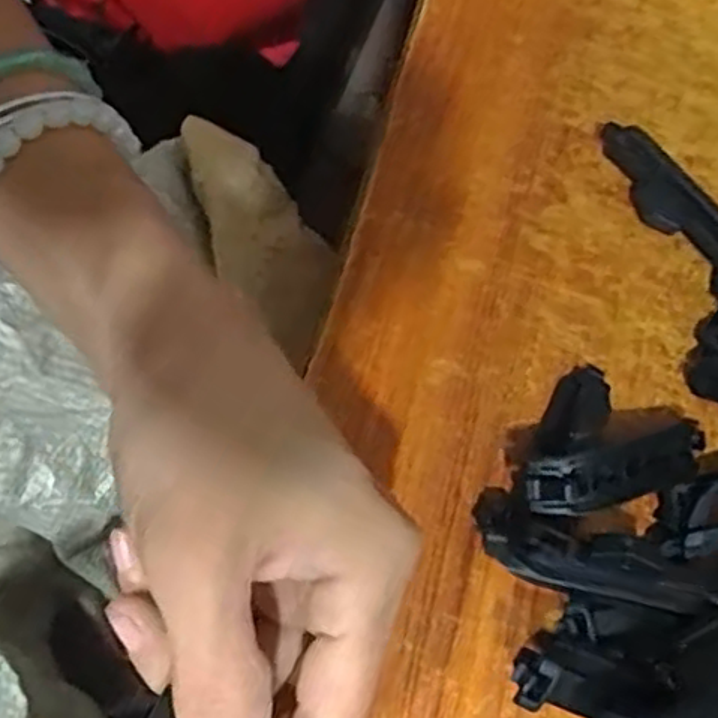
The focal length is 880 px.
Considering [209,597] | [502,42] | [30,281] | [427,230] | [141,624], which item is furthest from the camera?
[502,42]

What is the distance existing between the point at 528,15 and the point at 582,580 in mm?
223

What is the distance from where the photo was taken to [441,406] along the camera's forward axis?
282 millimetres

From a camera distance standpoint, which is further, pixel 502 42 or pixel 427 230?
pixel 502 42

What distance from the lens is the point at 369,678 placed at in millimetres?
185

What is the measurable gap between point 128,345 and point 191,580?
52 millimetres

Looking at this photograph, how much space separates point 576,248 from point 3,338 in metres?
0.210

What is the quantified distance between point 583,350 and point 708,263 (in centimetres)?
6.3

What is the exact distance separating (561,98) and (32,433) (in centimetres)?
25.1

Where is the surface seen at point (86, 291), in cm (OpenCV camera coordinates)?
(-6.6, -1.6, 21.3)

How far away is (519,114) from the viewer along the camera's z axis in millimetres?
335

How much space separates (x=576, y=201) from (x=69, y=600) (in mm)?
340

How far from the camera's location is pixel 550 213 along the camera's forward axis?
0.322 meters

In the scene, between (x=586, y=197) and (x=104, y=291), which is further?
(x=586, y=197)

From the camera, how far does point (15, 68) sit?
9.81 inches

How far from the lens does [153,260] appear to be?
206mm

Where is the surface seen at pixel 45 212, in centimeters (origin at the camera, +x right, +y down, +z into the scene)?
(-8.3, -3.9, 23.2)

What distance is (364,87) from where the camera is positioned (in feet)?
3.561

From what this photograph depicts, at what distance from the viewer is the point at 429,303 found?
298 millimetres

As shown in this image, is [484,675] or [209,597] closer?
[209,597]

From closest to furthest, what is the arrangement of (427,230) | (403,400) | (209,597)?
(209,597) < (403,400) < (427,230)

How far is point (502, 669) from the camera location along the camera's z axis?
25.2 centimetres

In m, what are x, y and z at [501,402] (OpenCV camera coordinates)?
(0.046, 0.014, 0.286)
